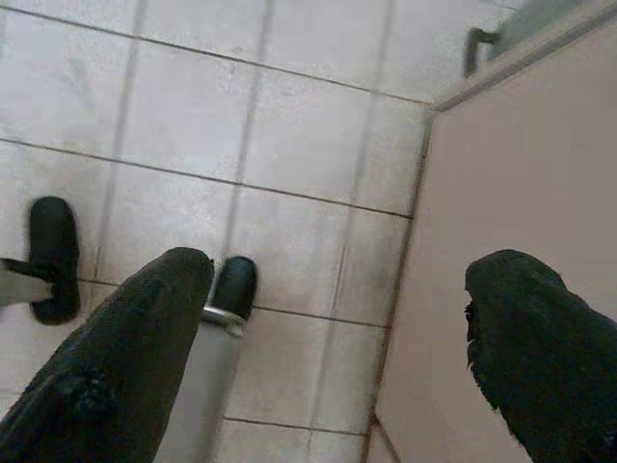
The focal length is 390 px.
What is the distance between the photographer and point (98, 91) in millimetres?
597

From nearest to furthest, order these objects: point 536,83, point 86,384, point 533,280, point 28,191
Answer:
point 86,384
point 533,280
point 536,83
point 28,191

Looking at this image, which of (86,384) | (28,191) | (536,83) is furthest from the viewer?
(28,191)

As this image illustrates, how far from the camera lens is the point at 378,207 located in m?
0.648

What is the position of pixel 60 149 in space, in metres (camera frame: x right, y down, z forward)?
(-0.382, -0.122, 0.595)

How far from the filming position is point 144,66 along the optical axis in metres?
0.600

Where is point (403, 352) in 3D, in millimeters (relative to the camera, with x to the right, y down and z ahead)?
(149, 197, 618)

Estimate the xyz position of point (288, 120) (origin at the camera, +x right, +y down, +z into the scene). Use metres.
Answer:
(-0.033, -0.173, 0.624)

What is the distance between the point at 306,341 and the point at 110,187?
397mm

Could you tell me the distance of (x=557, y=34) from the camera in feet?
1.090

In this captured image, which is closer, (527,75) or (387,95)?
(527,75)

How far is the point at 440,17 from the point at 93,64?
0.551 m

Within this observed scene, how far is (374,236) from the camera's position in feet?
2.132

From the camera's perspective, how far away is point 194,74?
608mm

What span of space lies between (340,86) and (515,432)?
0.612 meters

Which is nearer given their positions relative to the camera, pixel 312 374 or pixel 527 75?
pixel 527 75

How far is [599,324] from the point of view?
0.064 m

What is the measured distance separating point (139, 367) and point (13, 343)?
72.5cm

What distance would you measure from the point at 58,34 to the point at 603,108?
697mm

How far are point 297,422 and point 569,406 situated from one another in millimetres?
663

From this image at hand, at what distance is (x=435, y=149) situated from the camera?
0.587 m

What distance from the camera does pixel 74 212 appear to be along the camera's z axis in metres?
0.603

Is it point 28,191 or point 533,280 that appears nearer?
point 533,280
